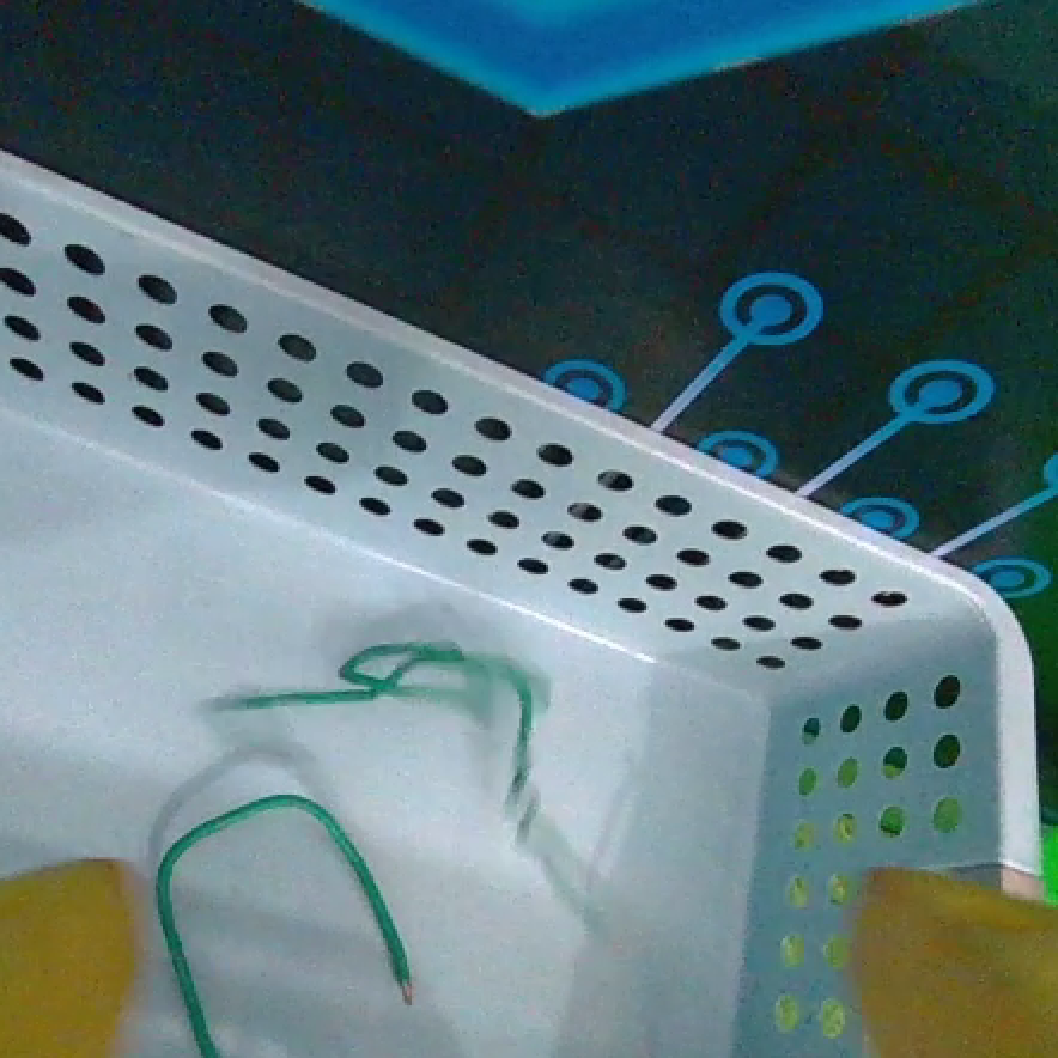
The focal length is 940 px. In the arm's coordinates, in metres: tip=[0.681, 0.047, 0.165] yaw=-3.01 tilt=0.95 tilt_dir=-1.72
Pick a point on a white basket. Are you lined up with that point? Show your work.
White basket: pixel (8, 544)
Spot straight below the gripper: (276, 958)
Offset right in the image ≈ -0.074 m
Offset up in the image ≈ 0.090 m
Image right, in the arm's axes = (cos(yaw), sin(yaw)) = (cos(-3.01), sin(-3.01)) = (-0.991, -0.131)
Image up, in the arm's axes = (-sin(yaw), cos(yaw)) = (0.131, -0.991)
Move = offset right * image right + offset up * image up = -0.074 * (-0.991, -0.131) + 0.090 * (0.131, -0.991) = (0.085, -0.079) m
Target = tip + move = (0.681, 0.047) + (0.085, -0.079) = (0.766, -0.032) m
Distance to move = sqrt(0.085^2 + (-0.079)^2) = 0.116 m
Lined up (within 0.02 m)? 0.116 >= 0.02, so no
